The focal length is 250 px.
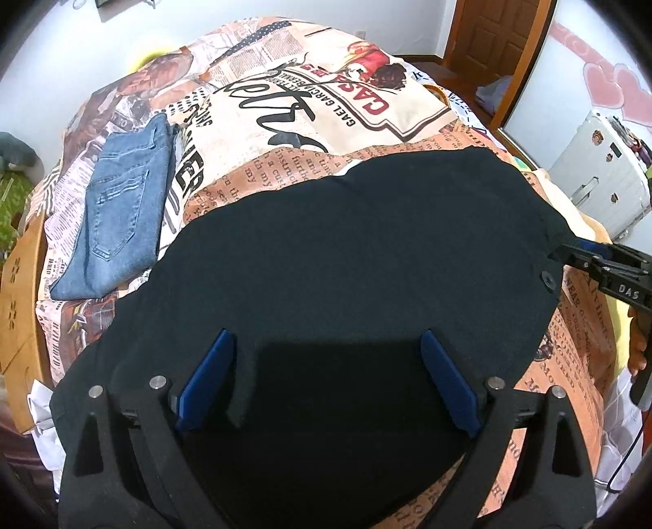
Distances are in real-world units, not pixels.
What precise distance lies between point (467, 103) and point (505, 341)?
181.6 cm

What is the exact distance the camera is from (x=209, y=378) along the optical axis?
0.083m

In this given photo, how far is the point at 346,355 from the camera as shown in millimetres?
116

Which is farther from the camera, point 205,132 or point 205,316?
point 205,132

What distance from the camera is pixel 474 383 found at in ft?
0.226

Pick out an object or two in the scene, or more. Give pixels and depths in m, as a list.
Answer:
- bed (326,102): 0.262 m

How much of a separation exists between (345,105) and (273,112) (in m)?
0.089

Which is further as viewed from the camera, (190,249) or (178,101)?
(178,101)

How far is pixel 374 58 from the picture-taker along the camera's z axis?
325 millimetres

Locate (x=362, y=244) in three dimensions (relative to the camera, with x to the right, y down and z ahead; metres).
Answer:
(0.021, -0.011, 0.149)

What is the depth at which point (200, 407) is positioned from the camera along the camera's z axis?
0.071 m

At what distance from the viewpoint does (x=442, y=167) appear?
0.189 m

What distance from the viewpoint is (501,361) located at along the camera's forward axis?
10.8cm

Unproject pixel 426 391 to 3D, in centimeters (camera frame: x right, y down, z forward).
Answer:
(4.7, 6.1, 10.1)

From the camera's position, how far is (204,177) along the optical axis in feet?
0.702

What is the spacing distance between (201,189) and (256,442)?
0.213 meters

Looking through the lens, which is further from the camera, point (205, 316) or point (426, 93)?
point (426, 93)

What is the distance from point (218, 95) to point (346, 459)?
1.465ft
